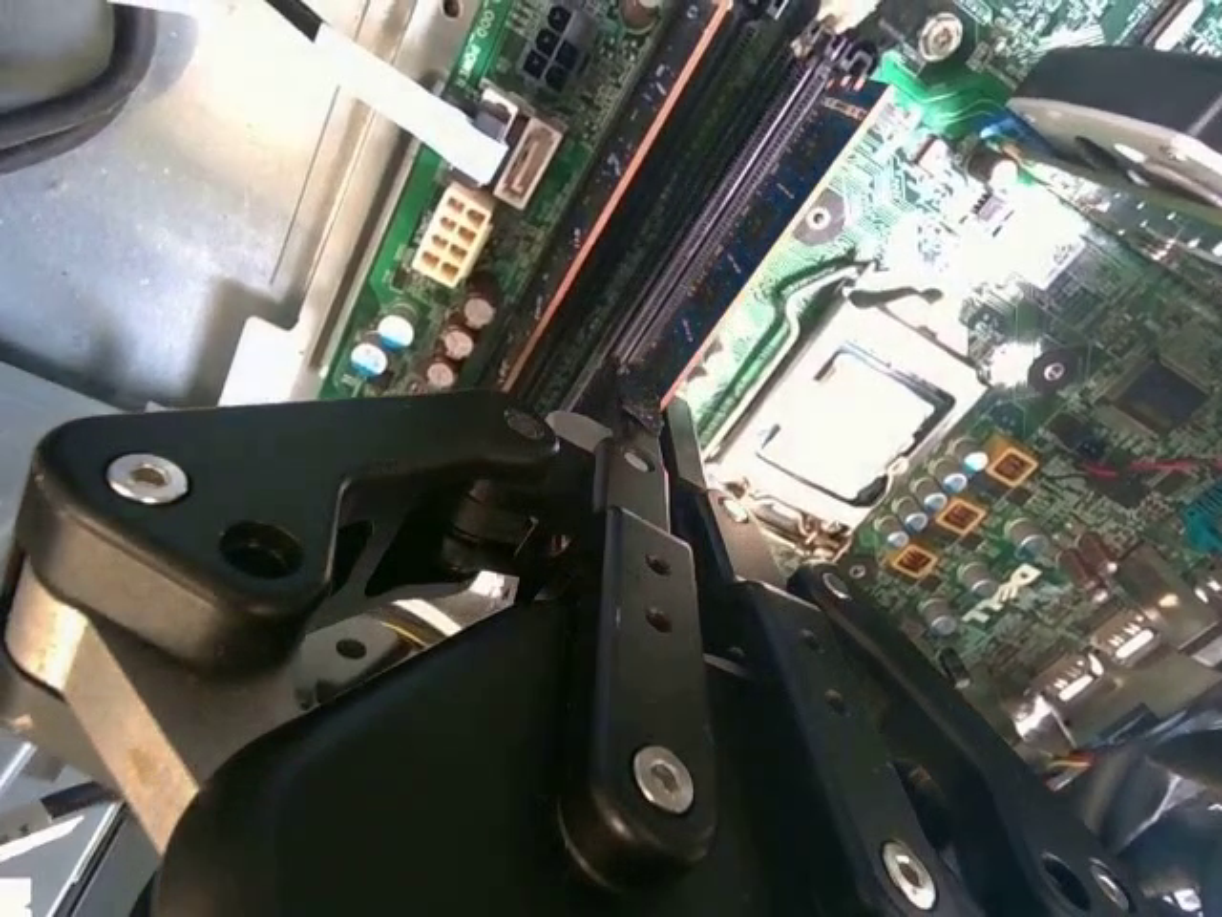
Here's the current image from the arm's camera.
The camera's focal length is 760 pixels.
- Any idea how wide the square silver processor @ (871, 392) is (inches)? Tell me briefly.
- Best guess: 2.1 in.
